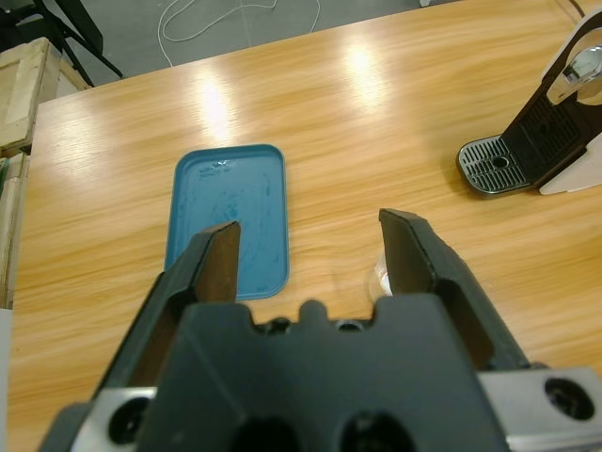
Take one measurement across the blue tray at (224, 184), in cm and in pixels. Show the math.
Actual span ≈ 17.2 cm
Edge pixels: (169, 221), (287, 221)
Span in the image = 287 − 169 = 118 px
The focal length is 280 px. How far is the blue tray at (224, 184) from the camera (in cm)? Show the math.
Distance = focal length × actual span / span in the image = 280 × 17.2 / 118 = 40.8 cm
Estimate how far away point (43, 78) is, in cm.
75.5
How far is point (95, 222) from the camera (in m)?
0.424
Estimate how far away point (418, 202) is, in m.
0.393
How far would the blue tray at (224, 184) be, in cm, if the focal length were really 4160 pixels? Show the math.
Distance = focal length × actual span / span in the image = 4160 × 17.2 / 118 = 606.4 cm
